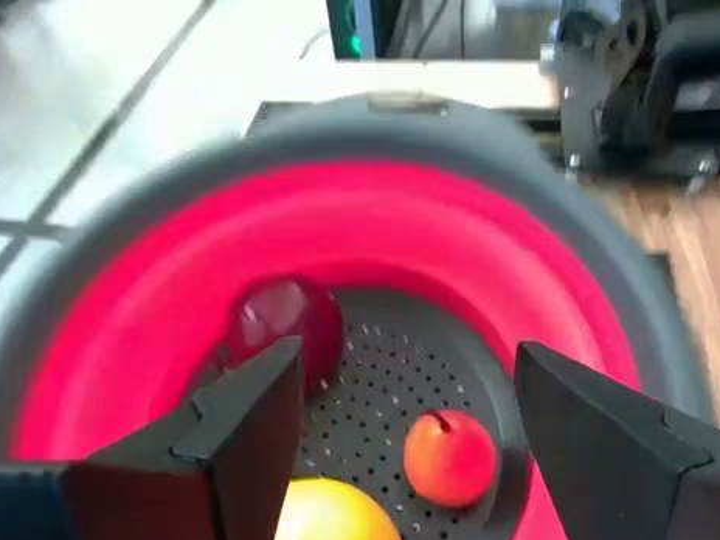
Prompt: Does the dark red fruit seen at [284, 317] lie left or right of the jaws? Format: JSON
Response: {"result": "left"}

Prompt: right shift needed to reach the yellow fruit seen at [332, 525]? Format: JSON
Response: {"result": false}

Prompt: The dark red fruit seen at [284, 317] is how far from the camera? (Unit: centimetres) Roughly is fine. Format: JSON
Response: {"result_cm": 19}

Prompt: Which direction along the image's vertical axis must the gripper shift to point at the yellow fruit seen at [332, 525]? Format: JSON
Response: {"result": "down"}

